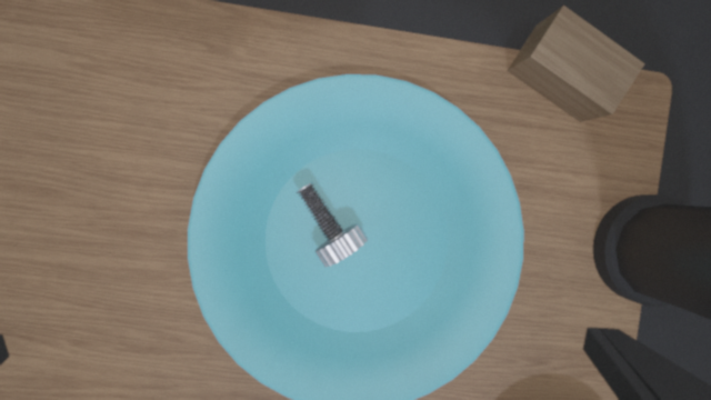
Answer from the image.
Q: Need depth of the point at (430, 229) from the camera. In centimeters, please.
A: around 37.9 cm
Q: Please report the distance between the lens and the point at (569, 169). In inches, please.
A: around 15.4 in
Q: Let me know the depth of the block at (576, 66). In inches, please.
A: around 13.6 in
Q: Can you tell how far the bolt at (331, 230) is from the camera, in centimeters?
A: around 34.8 cm
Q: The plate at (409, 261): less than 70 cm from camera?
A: yep
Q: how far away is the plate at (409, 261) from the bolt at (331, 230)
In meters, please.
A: around 0.072 m
